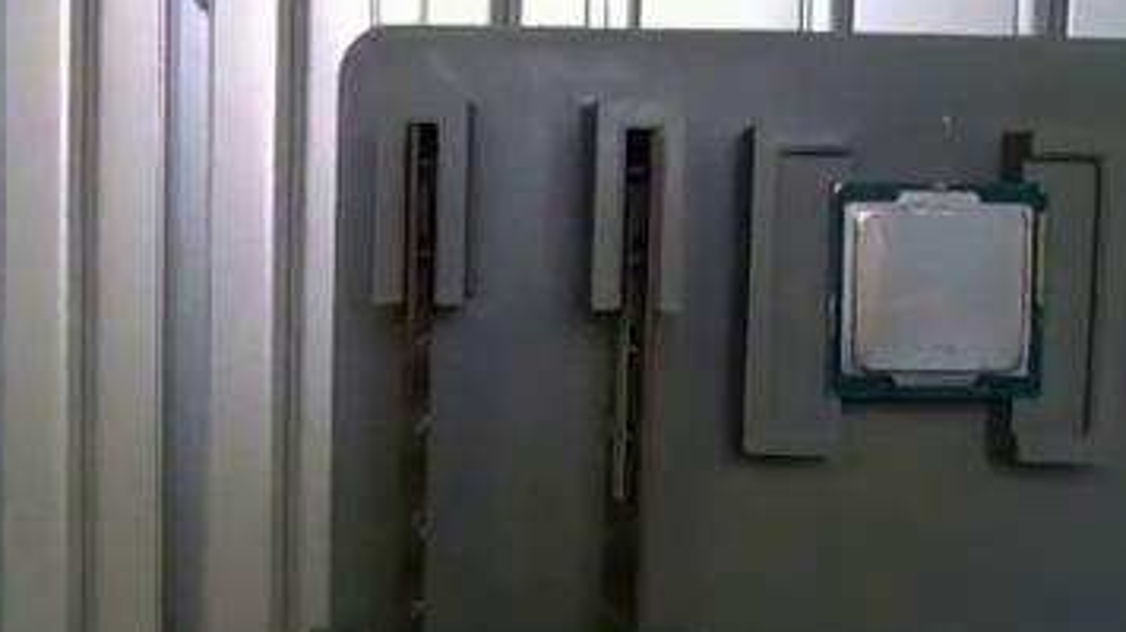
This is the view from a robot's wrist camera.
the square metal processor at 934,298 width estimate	3.5 centimeters
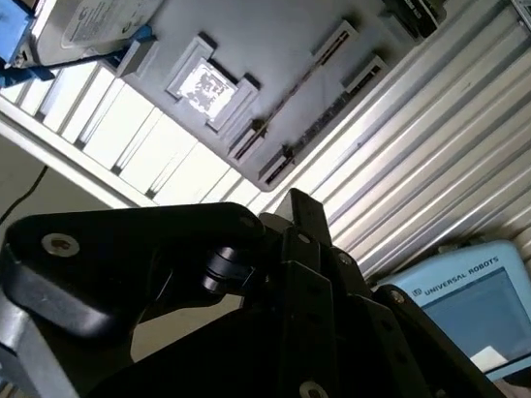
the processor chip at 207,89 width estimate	3.7 centimeters
